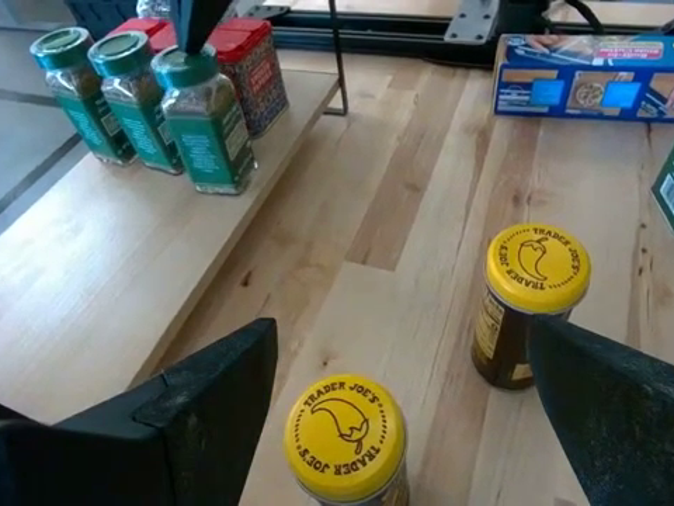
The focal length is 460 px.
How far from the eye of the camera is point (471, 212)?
15.46 inches

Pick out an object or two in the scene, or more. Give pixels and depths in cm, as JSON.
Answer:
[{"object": "red tin", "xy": [247, 70], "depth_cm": 38.6}]

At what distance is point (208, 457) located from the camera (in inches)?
2.83

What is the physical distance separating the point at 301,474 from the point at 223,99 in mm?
263

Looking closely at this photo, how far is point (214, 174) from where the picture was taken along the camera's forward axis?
0.368 meters

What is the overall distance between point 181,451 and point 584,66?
48.2 centimetres

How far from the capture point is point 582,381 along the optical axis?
81 millimetres

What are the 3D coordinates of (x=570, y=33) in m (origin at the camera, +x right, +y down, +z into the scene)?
(0.282, -0.265, 0.535)

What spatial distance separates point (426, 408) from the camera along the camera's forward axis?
288 mm

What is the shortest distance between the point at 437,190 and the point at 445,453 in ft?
0.765

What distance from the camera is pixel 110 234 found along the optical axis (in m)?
0.371

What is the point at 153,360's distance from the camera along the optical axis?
0.298 meters

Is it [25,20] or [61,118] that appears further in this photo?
[25,20]

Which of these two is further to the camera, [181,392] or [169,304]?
[169,304]

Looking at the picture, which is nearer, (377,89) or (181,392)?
(181,392)

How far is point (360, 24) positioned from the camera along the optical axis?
2.083 feet

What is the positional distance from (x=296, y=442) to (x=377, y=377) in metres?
0.135

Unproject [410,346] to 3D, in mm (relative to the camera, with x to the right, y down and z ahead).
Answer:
(52, 66, 318)
